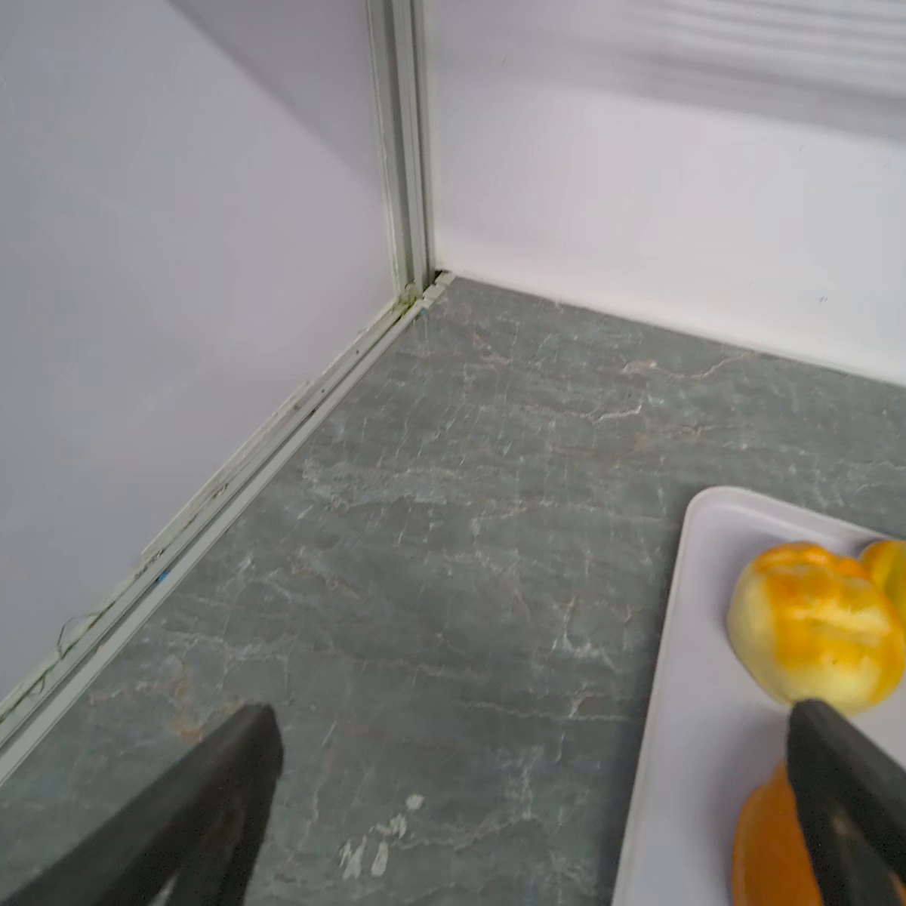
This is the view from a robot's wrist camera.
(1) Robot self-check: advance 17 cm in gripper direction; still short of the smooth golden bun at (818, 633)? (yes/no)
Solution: no
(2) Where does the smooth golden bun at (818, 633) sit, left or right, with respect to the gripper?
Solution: right
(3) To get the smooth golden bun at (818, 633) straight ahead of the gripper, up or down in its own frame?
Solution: down
